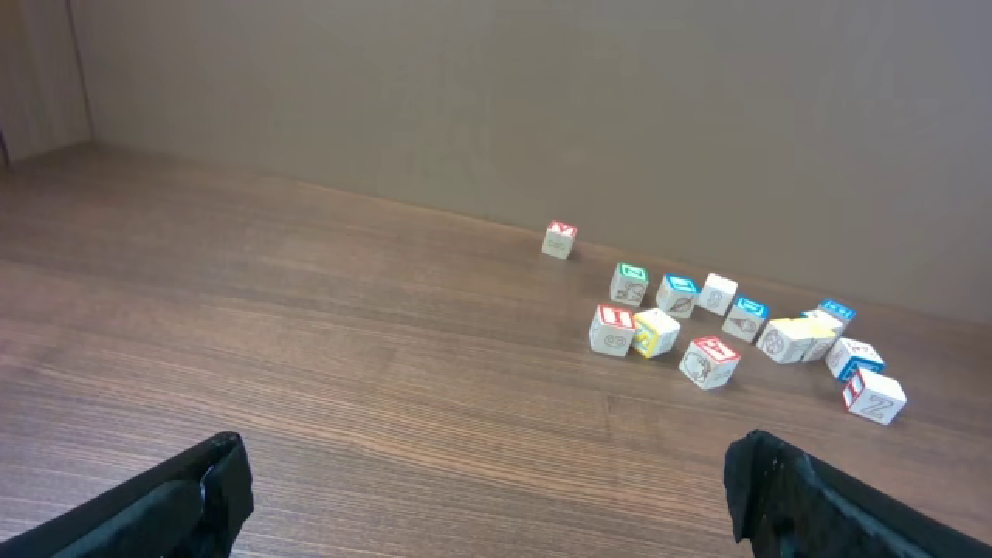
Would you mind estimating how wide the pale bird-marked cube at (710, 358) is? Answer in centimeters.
Approximately 4.3 cm
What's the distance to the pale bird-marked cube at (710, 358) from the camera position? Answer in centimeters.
Approximately 40.7 cm
